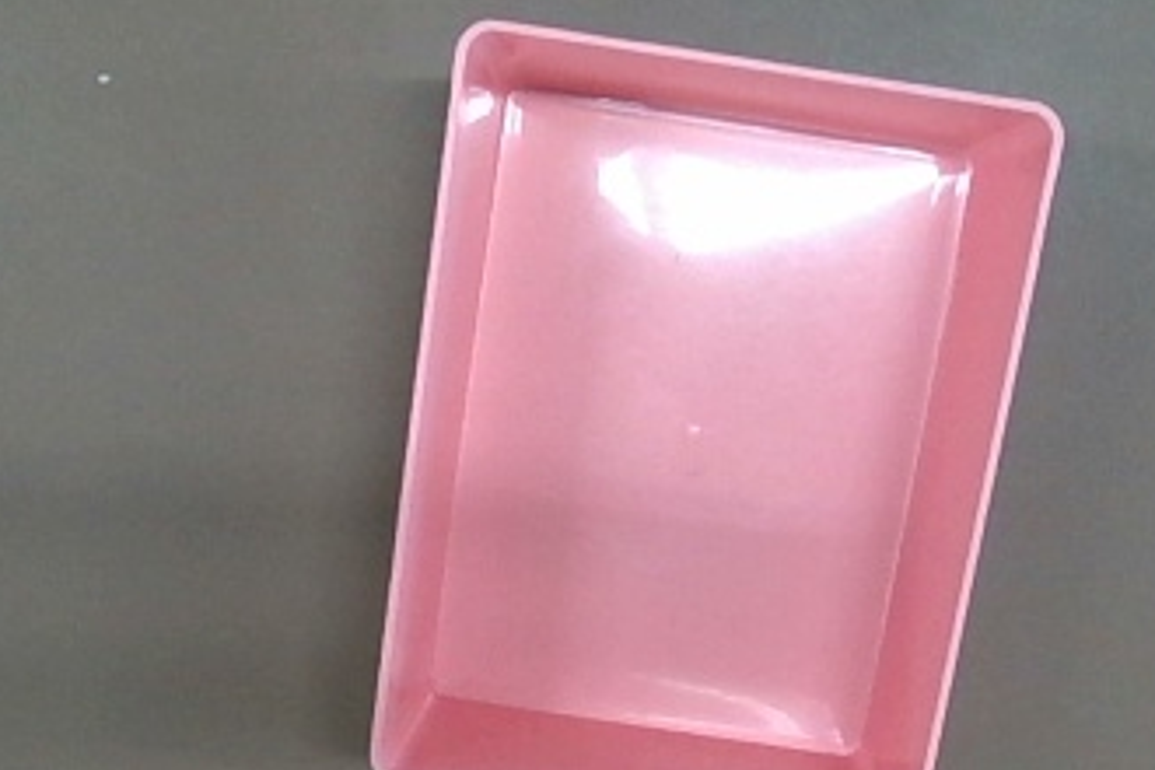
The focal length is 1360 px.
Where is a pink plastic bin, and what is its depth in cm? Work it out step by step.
Pixel: (726, 285)
Opposite edges: (419, 400), (987, 484)
Apparent size = sqrt((987 - 419)^2 + (484 - 400)^2) = 574 px
Physical size: about 24.6 cm
Distance from the camera = focal length * physical size / apparent size = 1360 * 24.6 / 574 = 58.3 cm
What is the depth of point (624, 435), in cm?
65.6
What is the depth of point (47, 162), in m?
0.639
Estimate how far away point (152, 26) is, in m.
0.625
